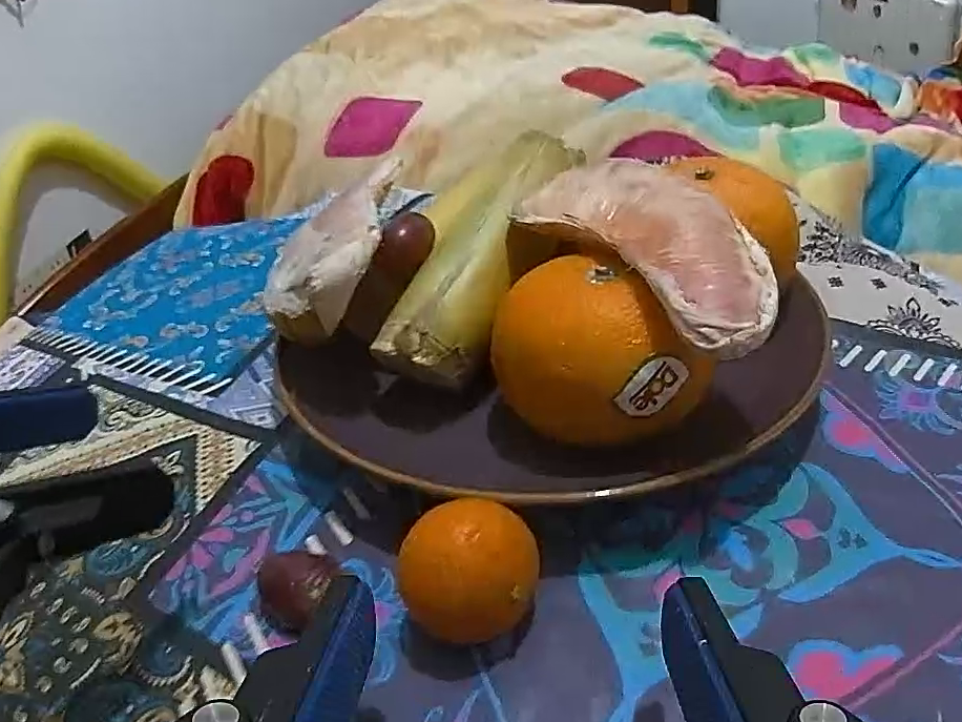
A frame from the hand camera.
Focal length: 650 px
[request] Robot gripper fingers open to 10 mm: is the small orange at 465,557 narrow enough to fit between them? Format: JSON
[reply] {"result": false}
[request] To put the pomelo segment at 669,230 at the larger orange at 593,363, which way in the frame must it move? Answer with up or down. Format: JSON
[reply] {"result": "down"}
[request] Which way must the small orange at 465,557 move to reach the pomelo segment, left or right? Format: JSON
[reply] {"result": "right"}
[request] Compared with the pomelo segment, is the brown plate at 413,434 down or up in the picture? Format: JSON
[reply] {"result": "down"}
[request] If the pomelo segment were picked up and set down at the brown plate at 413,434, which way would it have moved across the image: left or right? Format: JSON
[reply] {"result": "left"}
